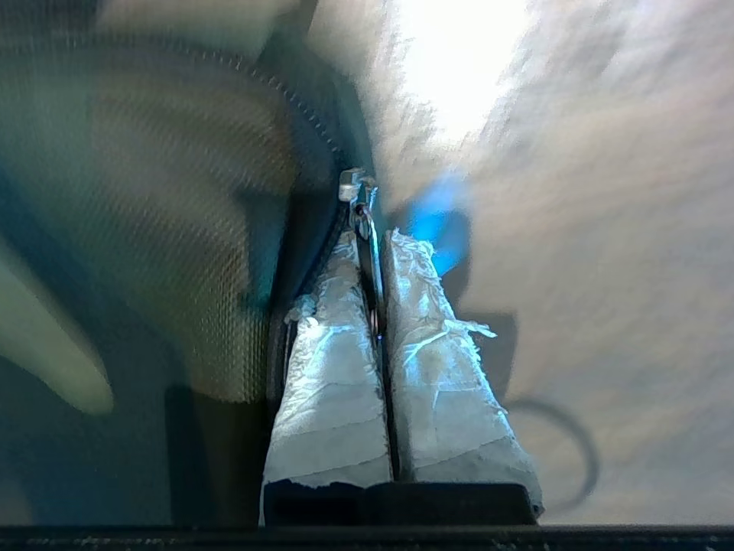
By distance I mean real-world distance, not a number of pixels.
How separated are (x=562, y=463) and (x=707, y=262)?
118 millimetres

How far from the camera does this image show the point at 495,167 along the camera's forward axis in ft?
0.740

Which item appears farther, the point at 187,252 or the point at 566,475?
the point at 566,475

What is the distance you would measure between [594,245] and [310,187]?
5.26 inches

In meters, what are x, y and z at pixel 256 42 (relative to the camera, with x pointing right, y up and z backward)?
(-0.041, 0.085, -0.177)

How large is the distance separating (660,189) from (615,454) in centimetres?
13.1

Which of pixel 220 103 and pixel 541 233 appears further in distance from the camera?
pixel 541 233

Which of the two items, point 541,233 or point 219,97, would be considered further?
point 541,233

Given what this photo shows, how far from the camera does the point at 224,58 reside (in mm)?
175

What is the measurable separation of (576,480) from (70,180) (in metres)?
0.280

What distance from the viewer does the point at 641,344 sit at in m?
0.240

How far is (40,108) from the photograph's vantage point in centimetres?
17.9

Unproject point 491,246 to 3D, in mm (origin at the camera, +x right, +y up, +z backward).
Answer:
(57, 14, -235)

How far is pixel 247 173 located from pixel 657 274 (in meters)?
0.187

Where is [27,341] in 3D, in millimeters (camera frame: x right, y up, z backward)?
(-159, -31, -217)

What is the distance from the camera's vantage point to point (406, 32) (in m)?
0.208

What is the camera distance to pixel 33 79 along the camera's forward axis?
0.573 ft

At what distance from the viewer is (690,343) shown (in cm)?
23.7

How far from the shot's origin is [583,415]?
0.251 metres

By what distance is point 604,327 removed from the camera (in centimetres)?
23.9
